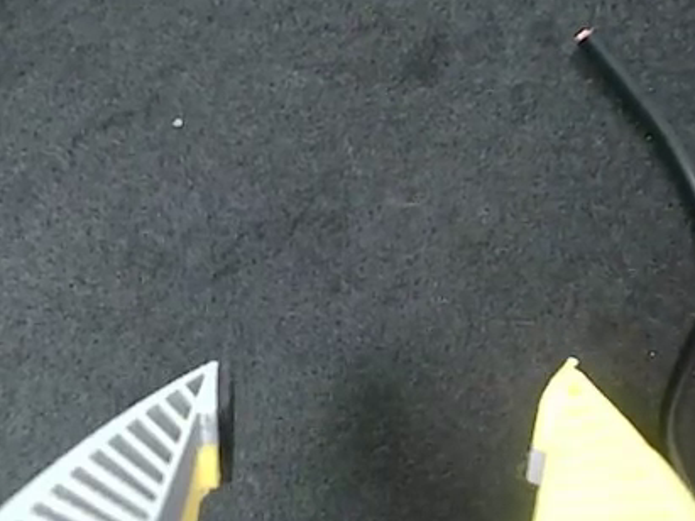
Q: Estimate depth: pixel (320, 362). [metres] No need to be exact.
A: Roughly 0.17 metres from the viewpoint.
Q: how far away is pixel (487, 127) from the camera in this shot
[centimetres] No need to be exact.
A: Roughly 18 centimetres from the viewpoint.
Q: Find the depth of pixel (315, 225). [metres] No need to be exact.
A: About 0.17 metres from the camera.
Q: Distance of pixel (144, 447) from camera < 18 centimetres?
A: Yes.
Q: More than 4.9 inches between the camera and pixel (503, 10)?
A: Yes.
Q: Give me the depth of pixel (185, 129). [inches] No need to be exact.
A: 7 inches from the camera.
